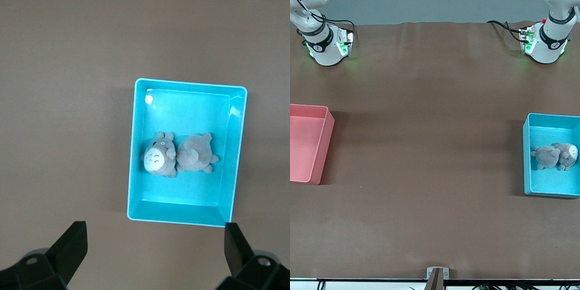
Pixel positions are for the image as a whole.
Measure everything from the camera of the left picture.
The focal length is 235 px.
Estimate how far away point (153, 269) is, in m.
0.67
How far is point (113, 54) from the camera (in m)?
0.59
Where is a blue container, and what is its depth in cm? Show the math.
Position in the image: (187, 84)
Edge pixels: (131, 148), (238, 157)
Size in the image = sqrt((238 - 131)**2 + (157 - 148)**2) = 107 px
True size ~ 24.6 cm
Depth = focal length * true size / size in the image = 235 * 24.6 / 107 = 54.0 cm
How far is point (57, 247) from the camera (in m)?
0.12
